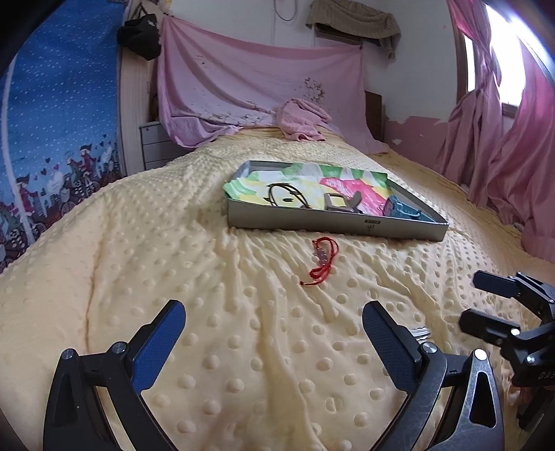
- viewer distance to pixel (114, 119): 0.74 meters.
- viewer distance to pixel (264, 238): 0.24 meters.
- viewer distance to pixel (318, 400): 0.10 meters.
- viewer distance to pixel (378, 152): 1.34 meters.
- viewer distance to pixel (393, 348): 0.07 meters.
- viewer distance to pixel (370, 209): 0.35 meters.
